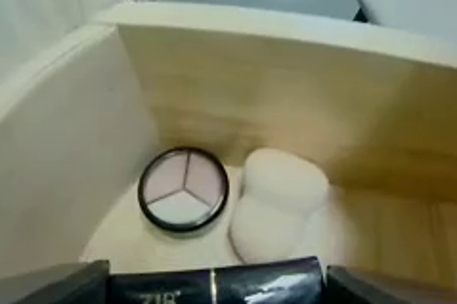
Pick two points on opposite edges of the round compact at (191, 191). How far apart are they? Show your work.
Physical span ≈ 4.9 cm
Edges: (138, 191), (228, 191)
Span in pixels = 228 − 138 = 90 px
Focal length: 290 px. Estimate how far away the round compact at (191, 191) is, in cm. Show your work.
Distance = focal length × physical span ÷ span in pixels = 290 × 4.9 ÷ 90 = 15.8 cm
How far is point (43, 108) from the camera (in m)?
0.09
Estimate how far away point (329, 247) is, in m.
0.14
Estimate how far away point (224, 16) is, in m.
0.10
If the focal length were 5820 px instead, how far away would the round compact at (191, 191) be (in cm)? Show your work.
Distance = focal length × physical span ÷ span in pixels = 5820 × 4.9 ÷ 90 = 316.9 cm
